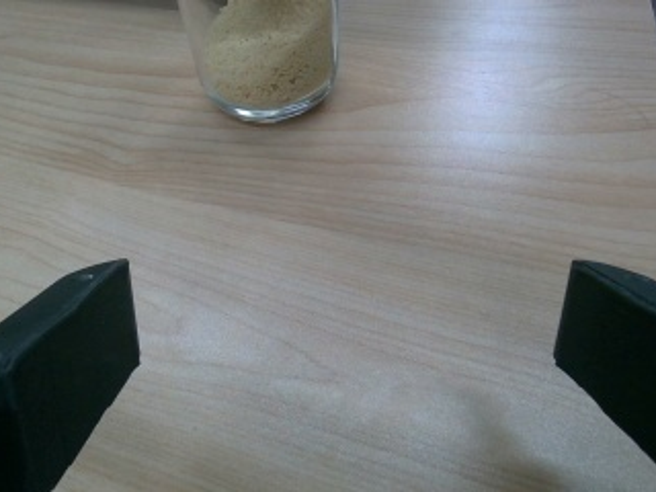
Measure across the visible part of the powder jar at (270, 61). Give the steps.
Actual size ≈ 5.6 cm
Edge pixels: (195, 61), (337, 61)
Size in the image = 337 - 195 = 142 px
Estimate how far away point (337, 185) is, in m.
0.167
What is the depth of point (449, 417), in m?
0.115
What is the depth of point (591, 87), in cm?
19.2
